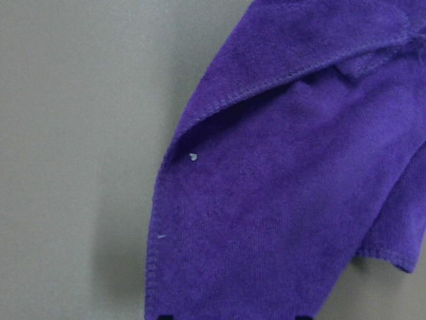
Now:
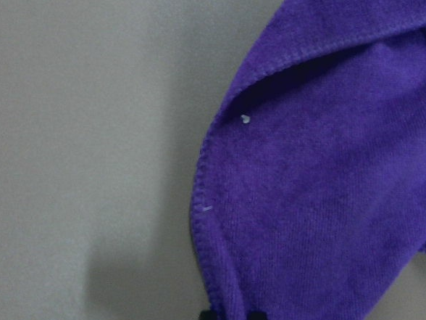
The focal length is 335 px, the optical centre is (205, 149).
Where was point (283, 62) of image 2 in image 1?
[213, 108]
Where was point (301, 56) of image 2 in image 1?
[227, 101]
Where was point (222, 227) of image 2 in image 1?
[178, 253]
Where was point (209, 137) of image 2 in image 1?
[161, 175]
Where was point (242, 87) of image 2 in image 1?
[181, 132]
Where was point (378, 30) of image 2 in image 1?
[295, 71]
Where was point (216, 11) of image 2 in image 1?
[159, 70]
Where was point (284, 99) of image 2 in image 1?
[223, 137]
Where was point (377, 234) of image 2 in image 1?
[314, 245]
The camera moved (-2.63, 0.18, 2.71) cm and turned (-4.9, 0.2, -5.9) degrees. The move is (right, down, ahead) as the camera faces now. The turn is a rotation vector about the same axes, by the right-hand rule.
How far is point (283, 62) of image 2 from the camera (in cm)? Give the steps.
Match in image 1: (213, 108)
Lens distortion: small
With the camera's turn undone = (213, 108) rotated by (4.9, -0.2, 5.9) degrees = (218, 80)
Shift in x = 218 − 283 = -65 px
Pixels from centre = 218 − 205 = 13 px
Depth = (focal length × move right − pixels from centre × move ahead) / shift = (335 × (-2.63) − 13 × 2.71) / (-65) = (-881.05 − 35.23) / (-65) = -916.28 / (-65) = 14.1 cm
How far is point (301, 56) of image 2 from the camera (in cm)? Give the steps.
Match in image 1: (227, 101)
Lens distortion: small
With the camera's turn undone = (227, 101) rotated by (4.9, -0.2, 5.9) degrees = (233, 74)
Shift in x = 233 − 301 = -68 px
Pixels from centre = 233 − 205 = 28 px
Depth = (focal length × move right − pixels from centre × move ahead) / shift = (335 × (-2.63) − 28 × 2.71) / (-68) = (-881.05 − 75.88) / (-68) = -956.93 / (-68) = 14.1 cm
